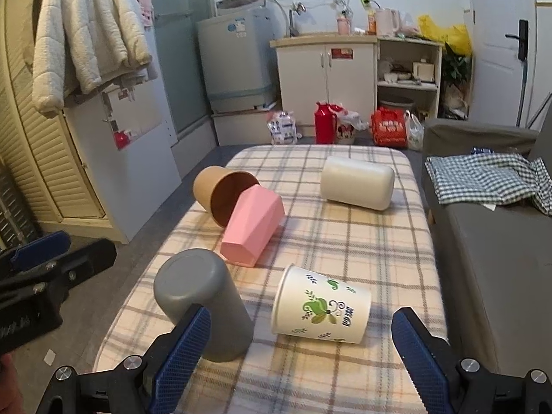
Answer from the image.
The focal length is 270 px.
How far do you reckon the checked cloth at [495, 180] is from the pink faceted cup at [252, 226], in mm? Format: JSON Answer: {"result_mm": 853}
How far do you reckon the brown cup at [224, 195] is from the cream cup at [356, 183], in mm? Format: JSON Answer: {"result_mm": 192}
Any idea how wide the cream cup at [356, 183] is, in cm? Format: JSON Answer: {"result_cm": 6.9}
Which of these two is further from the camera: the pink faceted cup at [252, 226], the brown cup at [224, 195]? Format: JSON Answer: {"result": "brown cup"}
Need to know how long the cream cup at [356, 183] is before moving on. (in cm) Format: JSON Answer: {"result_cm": 10.7}
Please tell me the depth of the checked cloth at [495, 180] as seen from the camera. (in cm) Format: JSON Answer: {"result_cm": 74.1}
